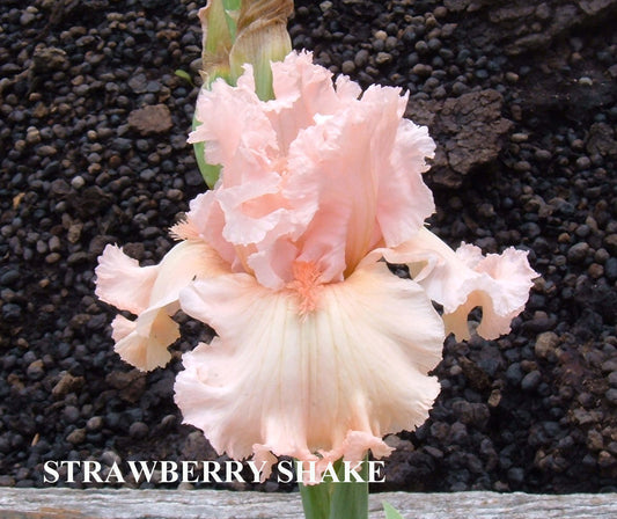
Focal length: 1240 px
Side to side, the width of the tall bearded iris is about 147 millimetres.
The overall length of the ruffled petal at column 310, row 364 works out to 89 millimetres.
